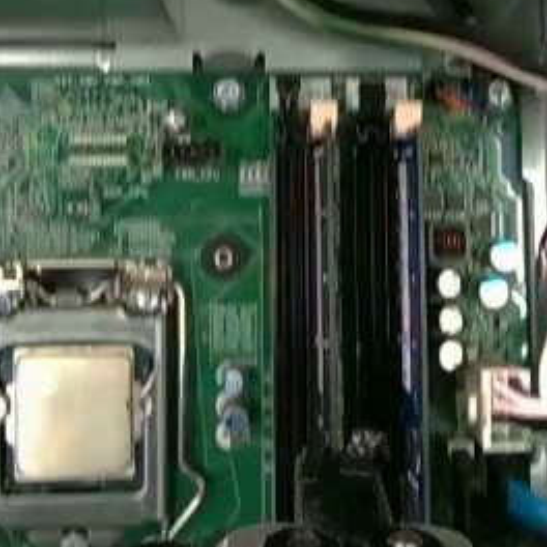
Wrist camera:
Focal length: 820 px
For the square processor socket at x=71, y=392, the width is 31 millimeters.
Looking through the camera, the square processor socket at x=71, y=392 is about 206 millimeters away.
